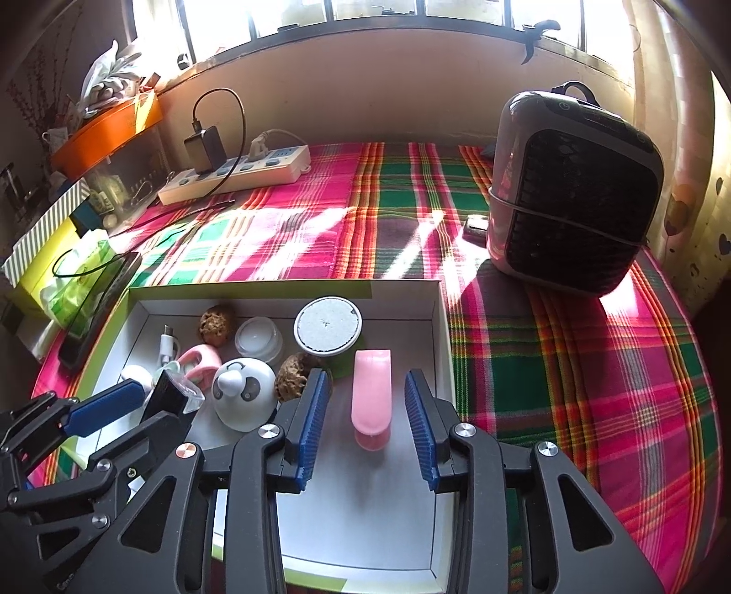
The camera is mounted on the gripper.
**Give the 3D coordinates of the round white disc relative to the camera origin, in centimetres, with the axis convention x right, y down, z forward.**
(-1.7, 0.9, 13.5)

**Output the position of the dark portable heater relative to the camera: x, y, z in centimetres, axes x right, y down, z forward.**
(11.6, -5.9, 11.7)

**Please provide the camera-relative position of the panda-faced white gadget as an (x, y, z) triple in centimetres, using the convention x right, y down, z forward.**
(-6.2, 4.8, 12.7)

